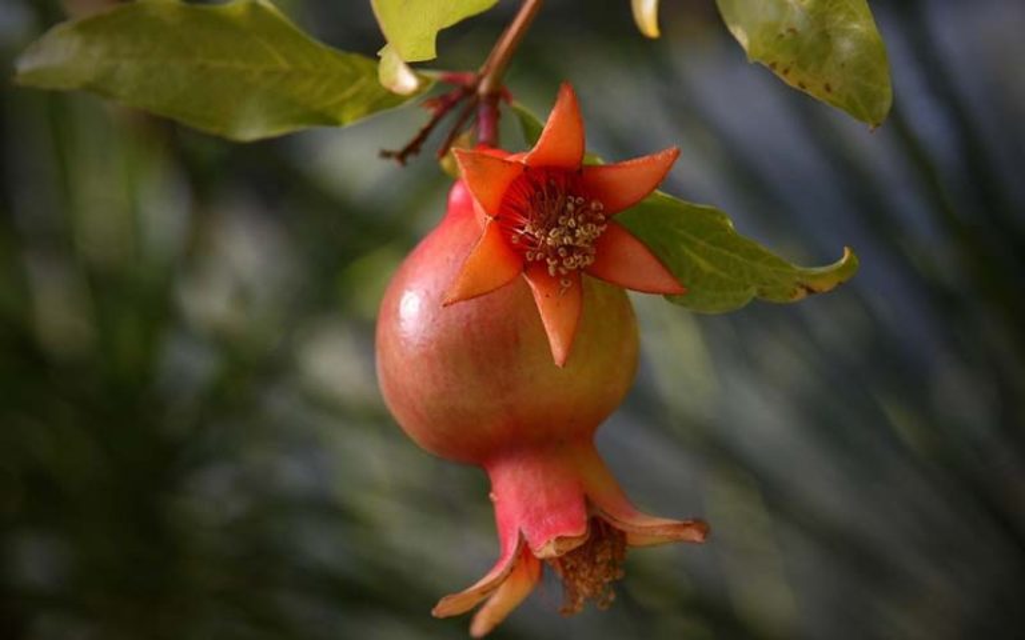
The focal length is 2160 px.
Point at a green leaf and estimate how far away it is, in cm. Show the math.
Pixel: (713, 251)
Opposite edges: (513, 110), (825, 291)
Size in the image = √((825 - 513)² + (291 - 110)²) = 361 px
True size ≈ 5.1 cm
Depth = focal length · true size / size in the image = 2160 · 5.1 / 361 = 30.5 cm
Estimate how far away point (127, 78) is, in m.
0.32
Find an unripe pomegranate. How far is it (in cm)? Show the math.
Pixel: (529, 359)
Opposite edges: (565, 87), (565, 611)
Size in the image = 611 - 87 = 524 px
True size ≈ 7.2 cm
Depth = focal length · true size / size in the image = 2160 · 7.2 / 524 = 29.7 cm
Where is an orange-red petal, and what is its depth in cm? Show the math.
Pixel: (629, 512)
Opposite edges: (577, 463), (702, 542)
Size in the image = √((702 - 577)² + (542 - 463)²) = 148 px
True size ≈ 2.1 cm
Depth = focal length · true size / size in the image = 2160 · 2.1 / 148 = 30.6 cm
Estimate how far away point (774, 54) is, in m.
0.28
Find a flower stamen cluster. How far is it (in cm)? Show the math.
Pixel: (553, 223)
Opposite edges: (517, 180), (589, 266)
Size in the image = √((589 - 517)² + (266 - 180)²) = 112 px
True size ≈ 1.5 cm
Depth = focal length · true size / size in the image = 2160 · 1.5 / 112 = 28.9 cm
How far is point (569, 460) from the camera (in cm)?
31.1
